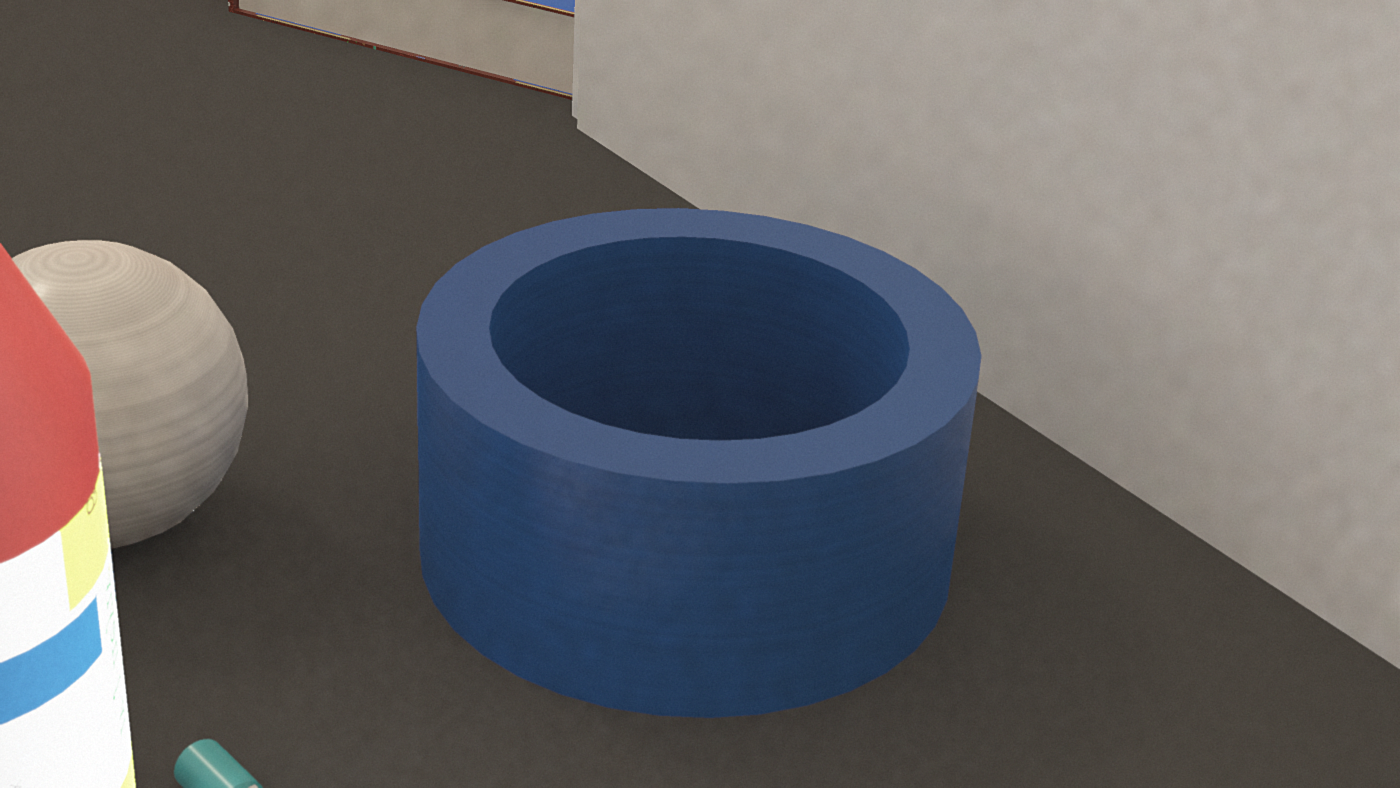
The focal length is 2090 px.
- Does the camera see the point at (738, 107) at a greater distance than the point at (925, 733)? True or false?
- True.
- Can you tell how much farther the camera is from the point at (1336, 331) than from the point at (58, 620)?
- 10.4 cm.
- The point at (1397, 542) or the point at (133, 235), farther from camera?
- The point at (133, 235).
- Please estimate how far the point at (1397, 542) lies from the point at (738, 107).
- 20.1 cm.
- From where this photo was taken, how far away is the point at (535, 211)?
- 52.7 cm.
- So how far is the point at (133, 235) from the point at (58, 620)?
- 24.9 cm.
